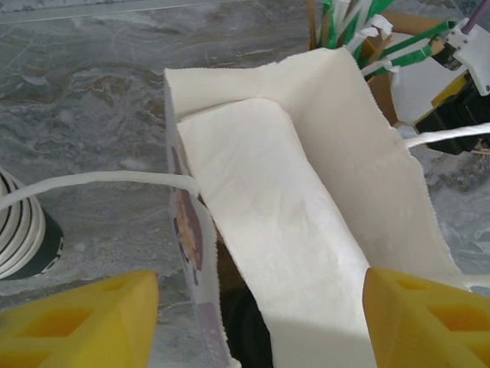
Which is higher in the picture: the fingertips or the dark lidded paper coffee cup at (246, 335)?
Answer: The fingertips.
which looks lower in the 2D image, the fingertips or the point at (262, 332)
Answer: The point at (262, 332).
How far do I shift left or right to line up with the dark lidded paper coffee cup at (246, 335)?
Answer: 0.4 inches left.
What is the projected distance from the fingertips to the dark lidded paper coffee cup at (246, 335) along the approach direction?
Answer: 4.3 inches.
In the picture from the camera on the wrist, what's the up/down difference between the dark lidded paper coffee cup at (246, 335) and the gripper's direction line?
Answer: 6.4 inches down.
